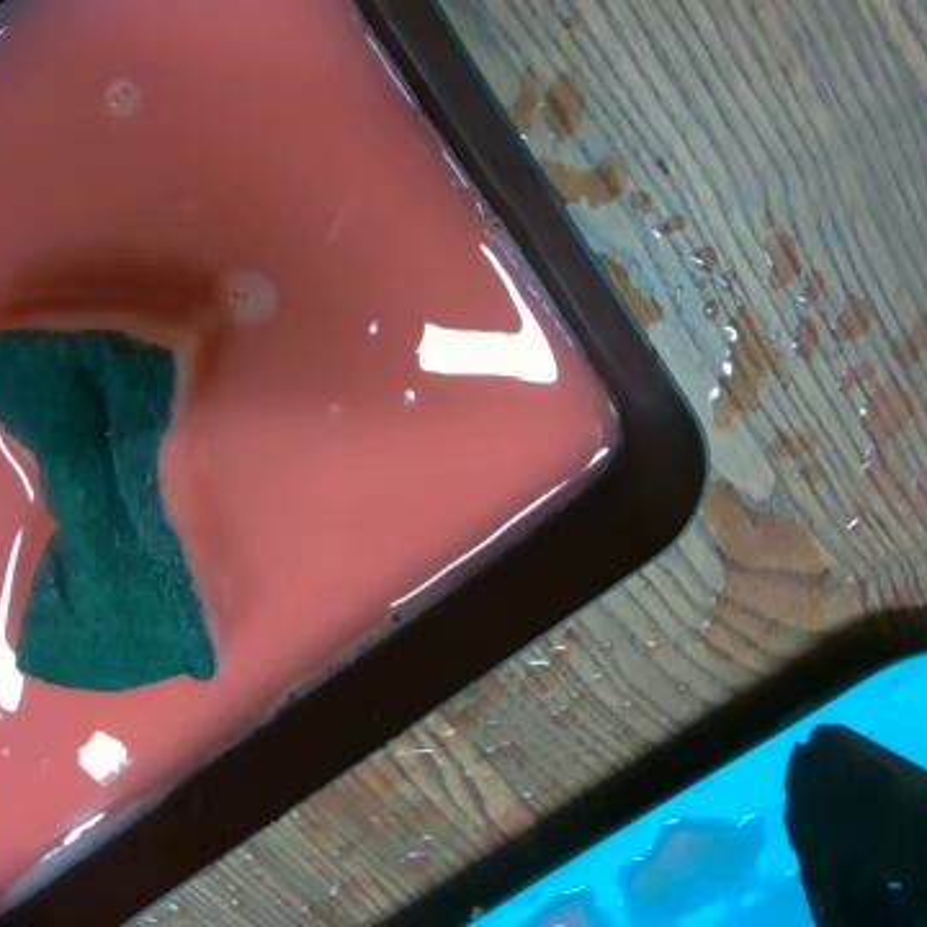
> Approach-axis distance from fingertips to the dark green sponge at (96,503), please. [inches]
3.8 inches from the fingertips.
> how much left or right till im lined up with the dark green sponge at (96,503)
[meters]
0.066 meters left or so.
